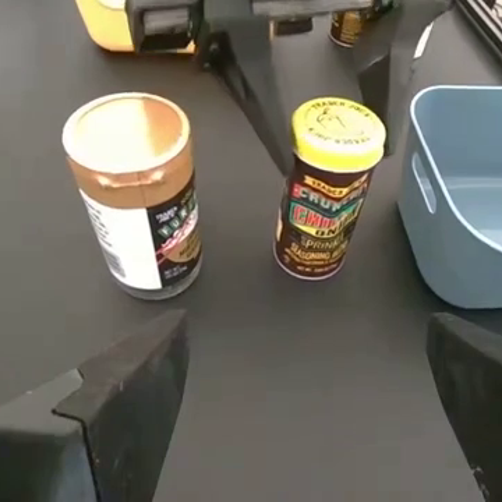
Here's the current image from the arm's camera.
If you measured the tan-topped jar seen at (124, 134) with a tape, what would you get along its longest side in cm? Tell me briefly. Approximately 11.5 centimetres.
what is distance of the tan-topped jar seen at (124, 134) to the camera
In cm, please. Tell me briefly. 20.8 centimetres.
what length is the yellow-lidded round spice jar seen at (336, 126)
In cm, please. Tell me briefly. I'd say 11.3 centimetres.
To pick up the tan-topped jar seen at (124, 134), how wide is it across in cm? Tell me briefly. Approximately 5.2 centimetres.
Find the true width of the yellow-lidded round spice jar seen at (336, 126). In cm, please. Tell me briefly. 4.3 centimetres
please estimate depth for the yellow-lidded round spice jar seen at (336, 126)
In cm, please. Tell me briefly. I'd estimate 22.7 centimetres.
